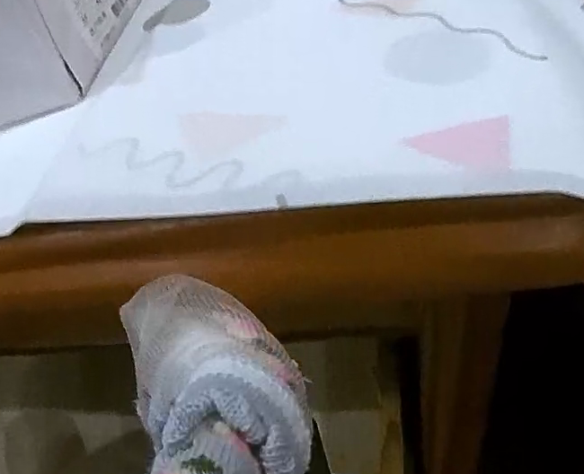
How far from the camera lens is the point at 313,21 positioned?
7.22 inches

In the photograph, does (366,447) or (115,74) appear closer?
(115,74)

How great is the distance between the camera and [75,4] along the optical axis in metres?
0.185

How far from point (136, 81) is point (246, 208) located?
91 millimetres

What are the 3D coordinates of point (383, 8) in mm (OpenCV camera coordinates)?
(33, -80, 181)

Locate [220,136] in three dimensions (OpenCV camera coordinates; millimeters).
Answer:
(-18, -26, 140)

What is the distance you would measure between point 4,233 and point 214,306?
6.2cm

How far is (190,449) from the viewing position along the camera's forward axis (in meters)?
0.085

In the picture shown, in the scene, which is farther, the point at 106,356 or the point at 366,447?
the point at 106,356

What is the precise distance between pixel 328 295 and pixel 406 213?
26 mm

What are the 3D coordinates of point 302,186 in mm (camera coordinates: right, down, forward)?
(2, -11, 118)

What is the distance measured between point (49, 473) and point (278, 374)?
308 mm

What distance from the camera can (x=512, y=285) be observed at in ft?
0.390

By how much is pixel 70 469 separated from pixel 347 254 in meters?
0.300

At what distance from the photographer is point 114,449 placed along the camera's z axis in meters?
0.331

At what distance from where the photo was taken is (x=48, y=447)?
0.339m

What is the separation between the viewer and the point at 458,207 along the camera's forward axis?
0.114 m

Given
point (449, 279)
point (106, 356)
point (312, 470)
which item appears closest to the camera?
point (312, 470)

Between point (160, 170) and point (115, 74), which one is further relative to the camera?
point (115, 74)

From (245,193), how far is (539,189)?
6.2 centimetres

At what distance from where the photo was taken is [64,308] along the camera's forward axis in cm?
13.6

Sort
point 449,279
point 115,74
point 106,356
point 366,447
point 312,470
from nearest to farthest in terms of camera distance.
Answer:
1. point 312,470
2. point 449,279
3. point 115,74
4. point 366,447
5. point 106,356

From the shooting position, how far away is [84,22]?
18.9 centimetres
